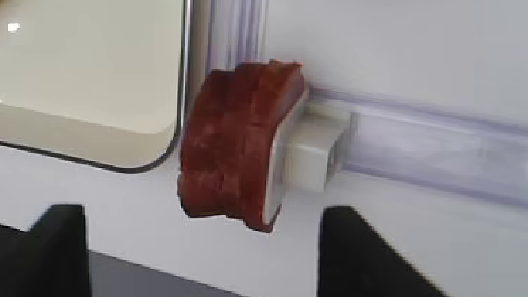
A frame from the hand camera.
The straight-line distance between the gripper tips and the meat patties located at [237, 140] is 12.8 cm.
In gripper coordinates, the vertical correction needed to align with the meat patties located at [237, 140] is 4.0 cm down.
